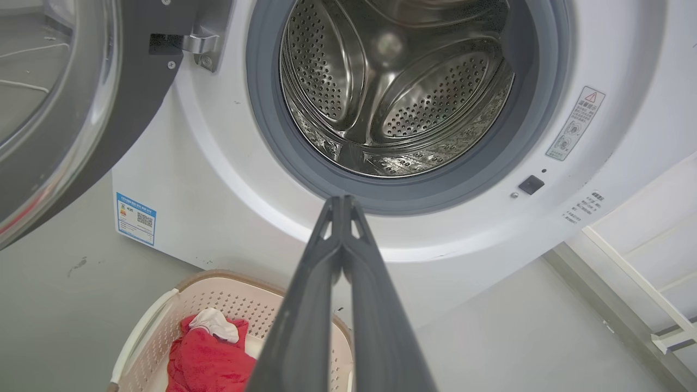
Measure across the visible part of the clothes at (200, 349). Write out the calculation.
True span ≈ 11.5 cm
Opposite edges: (170, 349), (245, 349)
Apparent span = 245 − 170 = 75 px
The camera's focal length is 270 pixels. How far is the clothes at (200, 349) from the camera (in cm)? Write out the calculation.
Depth = focal length × true span ÷ apparent span = 270 × 11.5 ÷ 75 = 41.4 cm
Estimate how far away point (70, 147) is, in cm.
15.1
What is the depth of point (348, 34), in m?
0.596
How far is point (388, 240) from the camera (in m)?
0.427
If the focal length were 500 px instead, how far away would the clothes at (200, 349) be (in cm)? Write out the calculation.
Depth = focal length × true span ÷ apparent span = 500 × 11.5 ÷ 75 = 76.7 cm
